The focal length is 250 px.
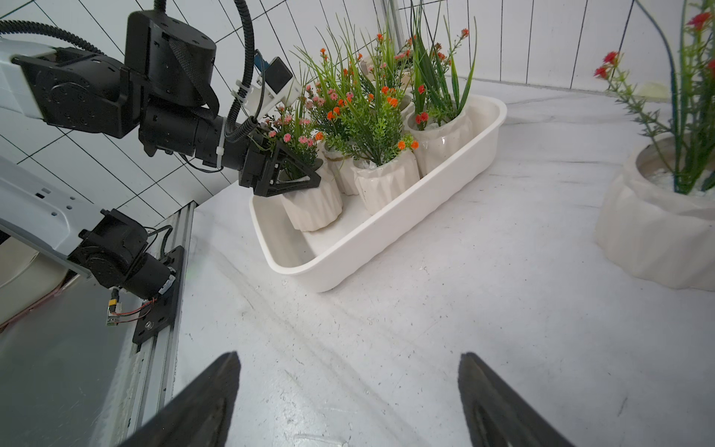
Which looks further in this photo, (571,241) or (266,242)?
(266,242)

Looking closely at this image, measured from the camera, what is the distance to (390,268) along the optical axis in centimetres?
30.7

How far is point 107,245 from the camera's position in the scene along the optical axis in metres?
0.365

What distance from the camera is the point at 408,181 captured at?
327 millimetres

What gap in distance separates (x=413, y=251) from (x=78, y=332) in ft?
2.162

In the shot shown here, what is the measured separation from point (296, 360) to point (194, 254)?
36.4cm

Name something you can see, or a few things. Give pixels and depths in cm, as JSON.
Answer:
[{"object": "pink-flowered gypsophila pot", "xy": [313, 209], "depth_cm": 37.3}, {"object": "storage box", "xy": [378, 232], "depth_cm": 28.4}]

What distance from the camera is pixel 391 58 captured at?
0.384 m

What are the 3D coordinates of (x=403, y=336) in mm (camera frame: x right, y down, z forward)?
(56, 105, 249)

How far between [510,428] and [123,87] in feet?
1.263

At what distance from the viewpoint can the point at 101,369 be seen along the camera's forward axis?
15.41 inches

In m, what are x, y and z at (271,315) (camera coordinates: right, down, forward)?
(-0.100, 0.114, 0.332)

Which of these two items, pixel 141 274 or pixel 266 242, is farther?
pixel 141 274

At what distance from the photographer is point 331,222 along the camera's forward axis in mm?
409

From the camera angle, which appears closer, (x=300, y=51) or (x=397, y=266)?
(x=397, y=266)

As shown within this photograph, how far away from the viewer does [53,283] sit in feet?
2.096

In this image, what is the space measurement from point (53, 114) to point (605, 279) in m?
0.546

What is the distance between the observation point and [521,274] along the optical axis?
244 mm
